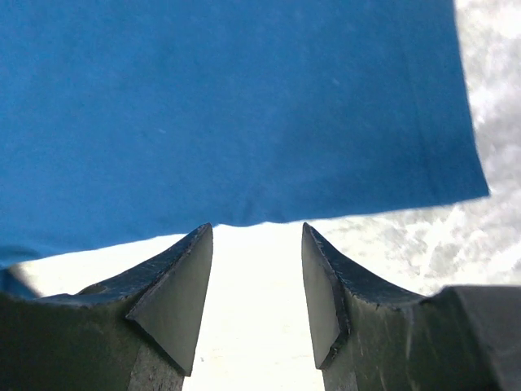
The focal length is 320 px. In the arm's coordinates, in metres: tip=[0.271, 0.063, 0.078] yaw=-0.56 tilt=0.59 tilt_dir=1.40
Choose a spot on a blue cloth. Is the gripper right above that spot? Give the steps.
Blue cloth: pixel (158, 117)
Going straight down, the gripper lands at: (285, 188)
Error right in the image ≈ -0.088 m
Error up in the image ≈ 0.044 m
Image right, in the arm's axes = (cos(yaw), sin(yaw)) = (cos(-0.56), sin(-0.56)) = (0.847, -0.531)
Image up, in the arm's axes = (-sin(yaw), cos(yaw)) = (0.531, 0.847)
Move = error right × image right + error up × image up = -0.088 × (0.847, -0.531) + 0.044 × (0.531, 0.847) = (-0.051, 0.084) m
New position = tip + move = (0.271, 0.063) + (-0.051, 0.084) = (0.220, 0.147) m
Length of the move = √((-0.051)² + 0.084²) = 0.098 m
Lined up (within 0.02 m)? 0.098 ≥ 0.02, so no
